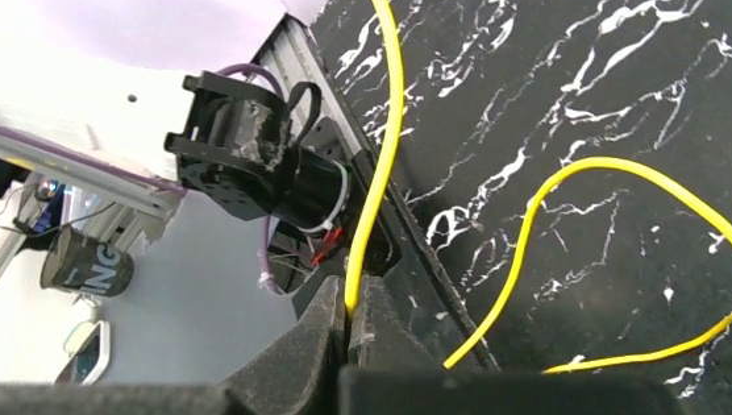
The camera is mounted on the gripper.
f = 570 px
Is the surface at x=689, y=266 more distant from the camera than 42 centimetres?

No

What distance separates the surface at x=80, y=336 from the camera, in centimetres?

78.8 centimetres

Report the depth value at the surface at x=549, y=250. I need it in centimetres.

32.4 centimetres

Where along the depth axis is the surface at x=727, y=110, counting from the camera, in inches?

11.0 inches

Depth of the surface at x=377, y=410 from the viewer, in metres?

0.032 metres

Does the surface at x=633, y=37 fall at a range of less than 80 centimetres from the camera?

Yes

